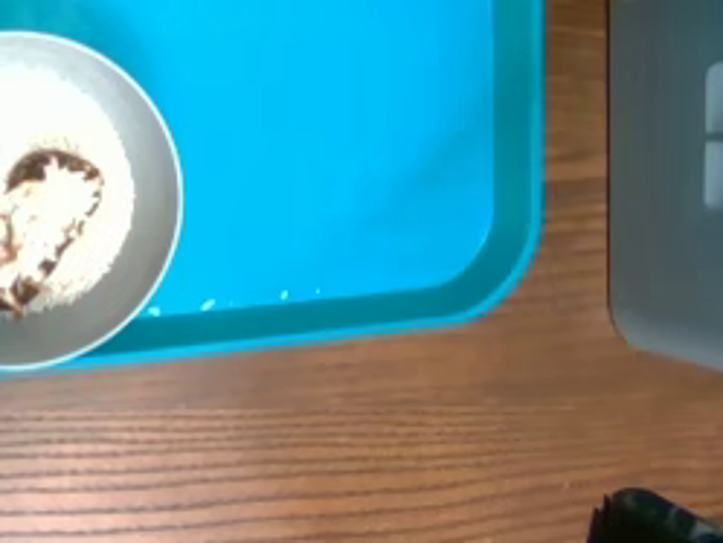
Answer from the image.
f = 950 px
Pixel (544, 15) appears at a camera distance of 43 cm.
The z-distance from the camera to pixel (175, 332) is 39 cm.
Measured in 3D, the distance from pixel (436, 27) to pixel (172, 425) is 21 cm.
